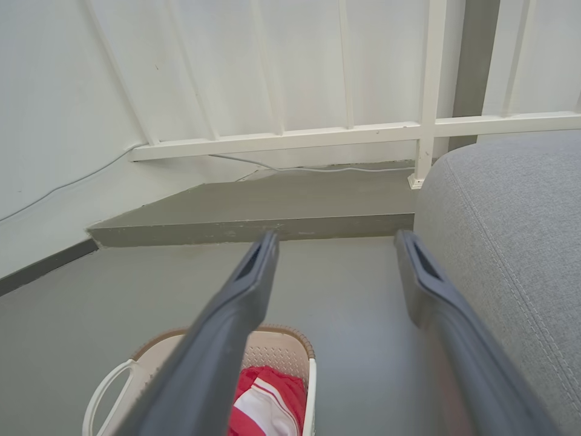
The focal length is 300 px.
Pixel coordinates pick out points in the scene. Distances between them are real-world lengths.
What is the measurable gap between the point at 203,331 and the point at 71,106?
3.234ft

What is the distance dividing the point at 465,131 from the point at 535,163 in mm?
453

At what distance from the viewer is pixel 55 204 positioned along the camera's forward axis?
89.6 centimetres

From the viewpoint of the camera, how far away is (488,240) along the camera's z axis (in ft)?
0.945

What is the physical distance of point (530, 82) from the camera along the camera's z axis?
0.704m

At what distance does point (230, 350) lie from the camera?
7.3 cm

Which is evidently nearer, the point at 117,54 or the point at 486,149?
the point at 486,149

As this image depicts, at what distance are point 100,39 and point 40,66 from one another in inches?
6.03

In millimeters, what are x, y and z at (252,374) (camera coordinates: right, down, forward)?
(-60, 255, 488)

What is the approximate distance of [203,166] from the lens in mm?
1090

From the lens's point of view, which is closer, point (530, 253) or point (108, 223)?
point (530, 253)

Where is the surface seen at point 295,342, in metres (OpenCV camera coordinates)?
(0.009, 0.189, 0.451)

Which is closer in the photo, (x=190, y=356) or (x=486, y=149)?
(x=190, y=356)

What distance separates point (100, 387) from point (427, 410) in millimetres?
476

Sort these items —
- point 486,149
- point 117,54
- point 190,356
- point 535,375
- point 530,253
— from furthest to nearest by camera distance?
point 117,54
point 486,149
point 530,253
point 535,375
point 190,356

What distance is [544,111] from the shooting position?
72.6cm

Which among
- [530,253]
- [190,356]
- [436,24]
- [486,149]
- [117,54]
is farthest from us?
[117,54]

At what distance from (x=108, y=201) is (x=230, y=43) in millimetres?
617

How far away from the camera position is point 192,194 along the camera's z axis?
3.466 ft

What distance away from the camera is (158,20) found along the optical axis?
2.778 ft

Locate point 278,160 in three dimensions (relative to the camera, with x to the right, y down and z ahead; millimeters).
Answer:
(-41, -213, 1115)

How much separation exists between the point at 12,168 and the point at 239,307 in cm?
102.0

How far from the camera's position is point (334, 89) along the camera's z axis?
0.956m
